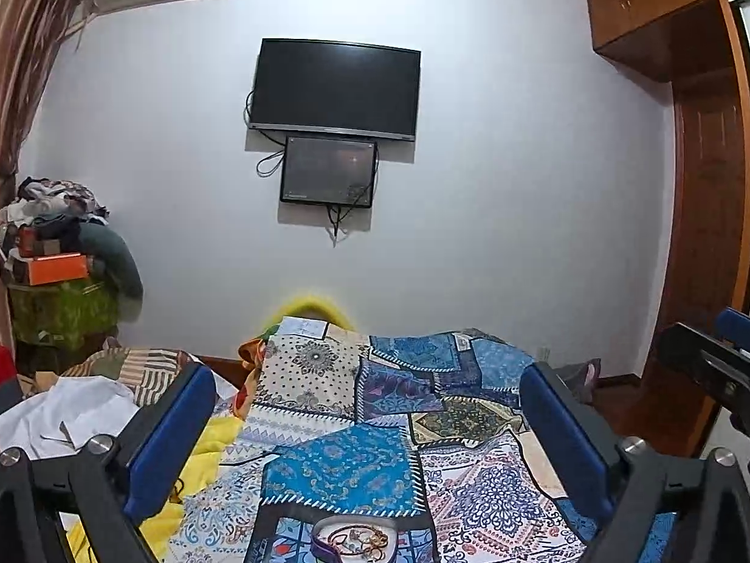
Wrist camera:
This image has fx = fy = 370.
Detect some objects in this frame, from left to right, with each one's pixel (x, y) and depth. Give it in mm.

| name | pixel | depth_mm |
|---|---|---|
| black flat-screen television | [300, 85] | 1479 |
| small black monitor | [318, 170] | 1538 |

